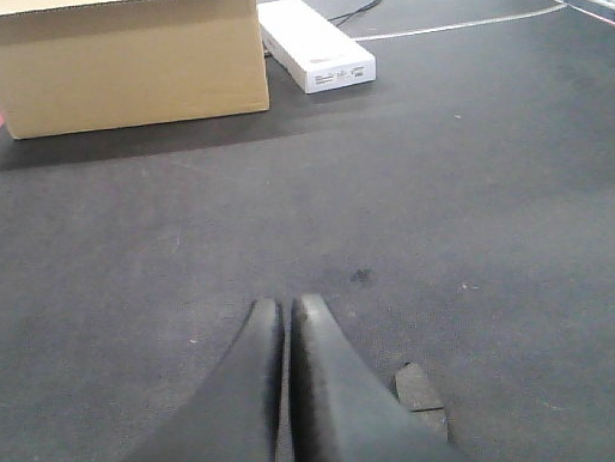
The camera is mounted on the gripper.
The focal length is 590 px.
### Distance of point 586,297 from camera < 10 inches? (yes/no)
no

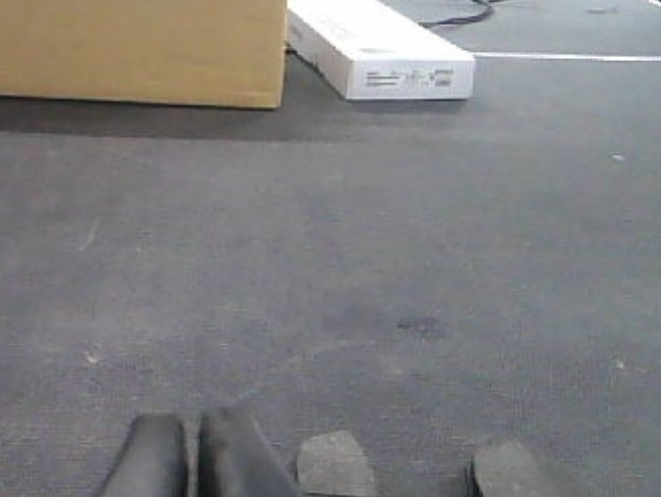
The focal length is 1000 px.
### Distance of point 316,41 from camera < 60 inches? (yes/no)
yes

